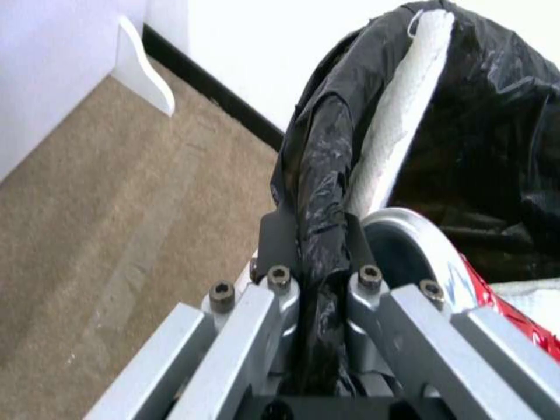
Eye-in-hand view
Point 265,121 vs point 435,169: how much deeper into the scene is the first? In m, please. No need to be exact. Leave out the unit.
0.56
How far is point 172,389 from where the picture was taken? In m, please. No need to be exact. Leave out the unit.
0.07
I'm trying to figure out if point 338,364 or point 212,118 is closer to the camera. Which?
point 338,364
Along the viewing direction, how far away is point 179,114? In m, please. No need to be exact. Leave out the unit.
0.67
what is distance of point 444,138 to the camera
In m, please. No need to be exact. Leave out the unit.
0.18
